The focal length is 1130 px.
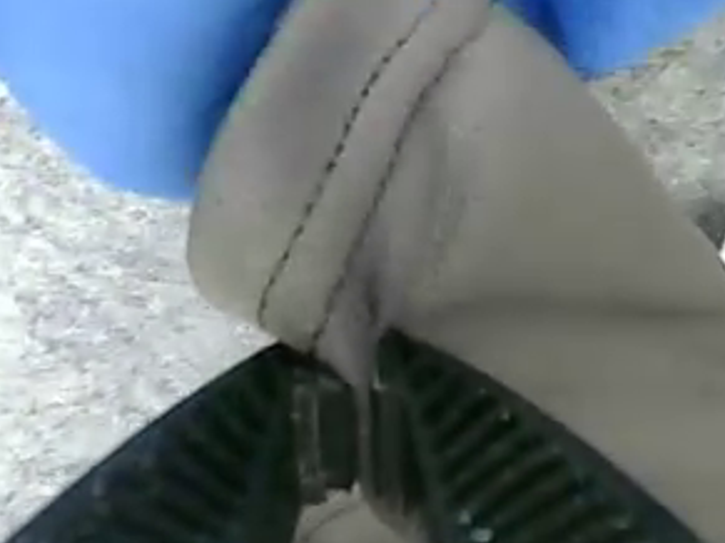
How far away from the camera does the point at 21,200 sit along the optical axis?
17.6 centimetres

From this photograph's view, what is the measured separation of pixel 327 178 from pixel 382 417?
1.03 inches

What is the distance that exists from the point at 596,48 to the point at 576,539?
6.0 centimetres

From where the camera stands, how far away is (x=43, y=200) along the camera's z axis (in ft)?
0.578

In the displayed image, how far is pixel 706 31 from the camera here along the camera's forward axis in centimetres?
15.4

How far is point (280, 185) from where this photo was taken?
12.4 cm

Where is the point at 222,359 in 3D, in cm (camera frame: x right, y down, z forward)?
(-2.3, 1.5, 19.4)

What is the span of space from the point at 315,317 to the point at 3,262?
0.074 m

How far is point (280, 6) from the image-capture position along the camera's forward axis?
12.0cm

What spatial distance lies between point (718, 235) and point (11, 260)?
11.1cm

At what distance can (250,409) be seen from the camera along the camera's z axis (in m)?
0.112

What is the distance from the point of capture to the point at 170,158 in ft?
0.433

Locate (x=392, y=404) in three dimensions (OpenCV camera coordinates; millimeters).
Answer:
(3, 14, 119)

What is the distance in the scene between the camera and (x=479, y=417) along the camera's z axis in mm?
110

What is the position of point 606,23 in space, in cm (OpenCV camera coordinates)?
(2.8, -2.8, 12.7)

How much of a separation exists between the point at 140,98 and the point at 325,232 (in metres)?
0.025

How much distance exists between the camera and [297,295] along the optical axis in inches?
5.08
